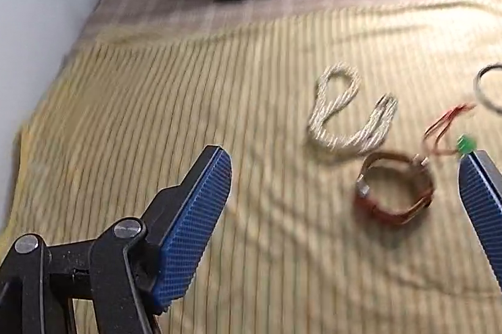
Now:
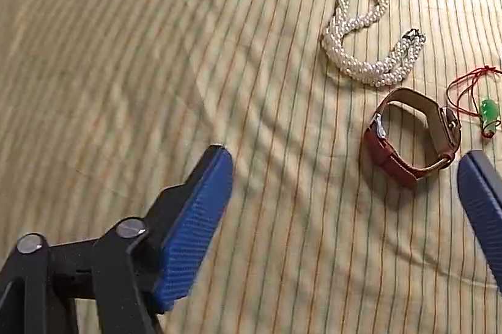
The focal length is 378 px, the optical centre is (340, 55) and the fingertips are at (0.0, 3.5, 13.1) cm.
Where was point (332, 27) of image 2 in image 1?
[315, 116]
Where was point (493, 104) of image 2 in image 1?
[470, 137]
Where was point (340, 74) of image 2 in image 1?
[328, 152]
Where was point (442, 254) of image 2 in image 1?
[442, 276]
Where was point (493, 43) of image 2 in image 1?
[464, 81]
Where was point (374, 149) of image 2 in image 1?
[365, 205]
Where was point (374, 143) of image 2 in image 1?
[363, 200]
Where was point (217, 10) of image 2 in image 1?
[222, 126]
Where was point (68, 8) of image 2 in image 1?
[108, 151]
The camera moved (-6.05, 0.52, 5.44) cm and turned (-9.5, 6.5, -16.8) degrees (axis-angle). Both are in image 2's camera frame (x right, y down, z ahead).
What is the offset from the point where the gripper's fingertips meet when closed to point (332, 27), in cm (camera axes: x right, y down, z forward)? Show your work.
Same point in image 1: (315, 116)
Lens distortion: small
Without the rotation = (315, 116) rotated by (9.5, -6.5, 16.8) degrees = (265, 38)
Shift in x = 265 − 332 = -67 px
Pixels from centre = 265 − 340 = -75 px
Depth = (focal length × move right − pixels from centre × move ahead) / shift = (378 × (-6.05) − (-75) × 5.44) / (-67) = (-2286.9 − (-408)) / (-67) = -1878.9 / (-67) = 28.0 cm
Right of the camera = (x − centre x) × depth / focal length = (332 − 340) × 28.0 / 378 = -0.6 cm
Down from the camera = (y − centre y) × depth / focal length = (27 − 55) × 28.0 / 378 = -2.1 cm
From the fingertips = (right, down, depth) − fingertips = (-0.6, -2.1, 28.0) − (0.0, 3.5, 13.1) = (-0.6, -5.6, 14.9) cm
Would closing now pinch that exact spot? no
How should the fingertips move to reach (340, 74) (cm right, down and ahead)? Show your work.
Same point in image 1: (328, 152)
Lens distortion: small
Without the rotation = (328, 152) rotated by (9.5, -6.5, 16.8) degrees = (268, 75)
Shift in x = 268 − 340 = -72 px
Pixels from centre = 268 − 340 = -72 px
Depth = (focal length × move right − pixels from centre × move ahead) / shift = (378 × (-6.05) − (-72) × 5.44) / (-72) = (-2286.9 − (-391.68)) / (-72) = -1895.22 / (-72) = 26.3 cm
Right of the camera = (x − centre x) × depth / focal length = (340 − 340) × 26.3 / 378 = 0.0 cm
Down from the camera = (y − centre y) × depth / focal length = (74 − 55) × 26.3 / 378 = 1.3 cm
From the fingertips = (right, down, depth) − fingertips = (0.0, 1.3, 26.3) − (0.0, 3.5, 13.1) = (0.0, -2.2, 13.2) cm
Would closing now pinch that exact spot? no
